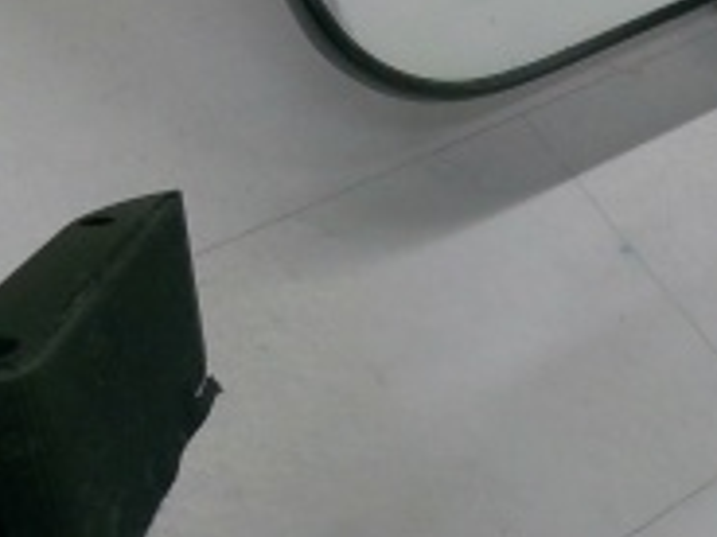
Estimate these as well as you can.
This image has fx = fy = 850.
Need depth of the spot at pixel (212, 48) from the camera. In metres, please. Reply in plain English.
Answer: It's about 0.212 m away.
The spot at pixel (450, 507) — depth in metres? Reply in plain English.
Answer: Approximately 0.149 m.
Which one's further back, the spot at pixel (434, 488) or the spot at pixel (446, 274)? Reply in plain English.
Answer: The spot at pixel (446, 274) lies farther out.
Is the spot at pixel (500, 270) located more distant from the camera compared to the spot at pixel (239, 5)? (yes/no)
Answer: No.
